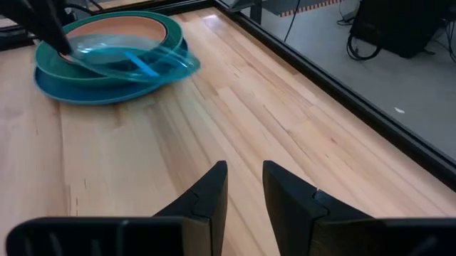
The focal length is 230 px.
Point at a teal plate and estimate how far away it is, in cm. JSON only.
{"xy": [72, 75], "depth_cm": 35.2}
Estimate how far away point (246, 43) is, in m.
0.484
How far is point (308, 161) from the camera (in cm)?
28.9
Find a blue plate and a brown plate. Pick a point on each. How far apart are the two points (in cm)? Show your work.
Blue plate: pixel (68, 93), depth ≈ 34.3 cm
Brown plate: pixel (143, 27), depth ≈ 46.0 cm
Offset across the image ≈ 16.7 cm
Depth offset = 46.0 - 34.3 = 11.7 cm
Total distance = √(offset across the image² + depth offset²) = √(16.7² + 11.7²) = 20.4 cm
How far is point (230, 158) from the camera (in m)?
0.291
